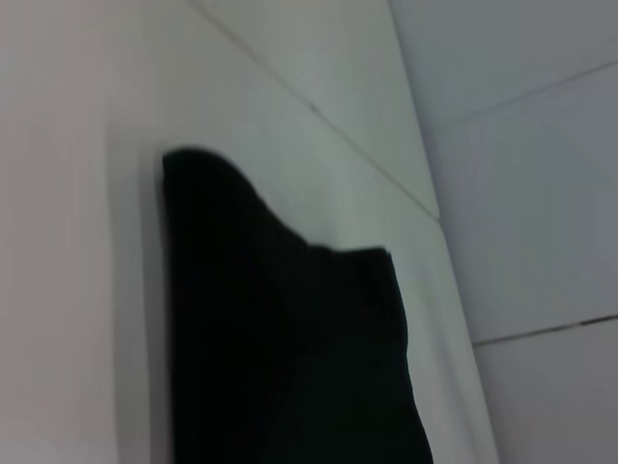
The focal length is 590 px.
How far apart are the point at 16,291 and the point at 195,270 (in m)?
0.09

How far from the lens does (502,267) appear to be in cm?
89.1

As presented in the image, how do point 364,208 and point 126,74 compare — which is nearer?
point 126,74

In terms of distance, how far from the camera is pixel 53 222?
240 millimetres

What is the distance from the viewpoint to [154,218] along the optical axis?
0.982 ft

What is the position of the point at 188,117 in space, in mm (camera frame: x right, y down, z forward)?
(-69, -72, 358)

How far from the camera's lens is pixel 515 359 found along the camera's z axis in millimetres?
859

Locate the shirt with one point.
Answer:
(291, 349)

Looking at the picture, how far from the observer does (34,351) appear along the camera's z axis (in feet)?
0.71

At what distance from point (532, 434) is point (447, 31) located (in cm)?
65.9

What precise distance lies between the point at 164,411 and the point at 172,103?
176 mm

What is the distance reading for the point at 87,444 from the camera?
22.4 centimetres

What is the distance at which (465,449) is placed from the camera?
27.68 inches

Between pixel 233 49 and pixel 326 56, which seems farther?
pixel 326 56

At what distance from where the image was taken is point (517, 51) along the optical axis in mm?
951

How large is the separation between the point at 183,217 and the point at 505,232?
704 millimetres

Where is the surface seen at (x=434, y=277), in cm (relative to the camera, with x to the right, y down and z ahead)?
(17.9, 5.8, 80.2)

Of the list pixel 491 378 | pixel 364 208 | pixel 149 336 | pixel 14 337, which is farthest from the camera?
pixel 491 378
